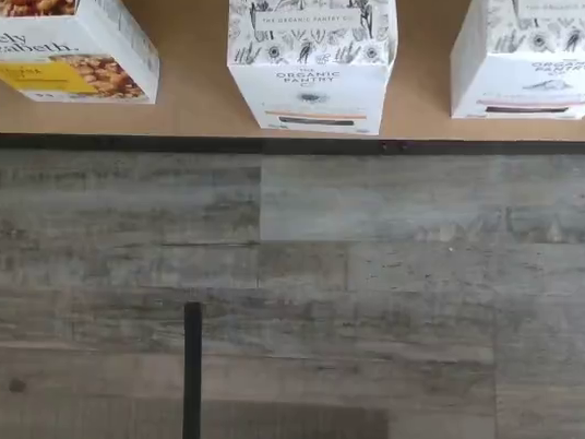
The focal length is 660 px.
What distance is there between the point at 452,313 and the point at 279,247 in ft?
0.638

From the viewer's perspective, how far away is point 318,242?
71.4 cm

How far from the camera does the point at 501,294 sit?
68.7cm

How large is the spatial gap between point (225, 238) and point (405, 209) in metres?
0.199

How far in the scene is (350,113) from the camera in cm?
58.6

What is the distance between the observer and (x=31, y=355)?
0.728 metres

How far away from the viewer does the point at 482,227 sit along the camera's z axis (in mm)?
699

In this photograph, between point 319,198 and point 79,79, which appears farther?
point 319,198

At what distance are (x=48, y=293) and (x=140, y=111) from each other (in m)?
0.233

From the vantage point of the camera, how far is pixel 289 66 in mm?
484

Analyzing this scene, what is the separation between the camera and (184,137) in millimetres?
671

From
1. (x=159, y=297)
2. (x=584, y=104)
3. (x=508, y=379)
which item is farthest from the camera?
(x=159, y=297)

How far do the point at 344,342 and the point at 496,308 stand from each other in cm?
16.0

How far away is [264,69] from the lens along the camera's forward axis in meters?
0.489

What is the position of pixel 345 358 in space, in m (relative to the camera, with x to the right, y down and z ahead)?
(0.056, 0.147, 0.695)

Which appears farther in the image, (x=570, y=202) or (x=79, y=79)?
(x=570, y=202)

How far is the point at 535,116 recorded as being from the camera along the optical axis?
2.043 feet

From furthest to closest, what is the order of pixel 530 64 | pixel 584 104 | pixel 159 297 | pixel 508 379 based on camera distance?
pixel 159 297 → pixel 508 379 → pixel 584 104 → pixel 530 64

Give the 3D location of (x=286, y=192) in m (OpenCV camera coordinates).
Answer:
(-0.007, -0.030, 0.726)

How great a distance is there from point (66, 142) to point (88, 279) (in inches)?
6.03

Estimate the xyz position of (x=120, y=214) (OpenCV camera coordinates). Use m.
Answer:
(-0.194, -0.006, 0.741)

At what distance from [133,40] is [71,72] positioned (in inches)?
2.46

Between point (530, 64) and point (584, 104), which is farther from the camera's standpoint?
point (584, 104)
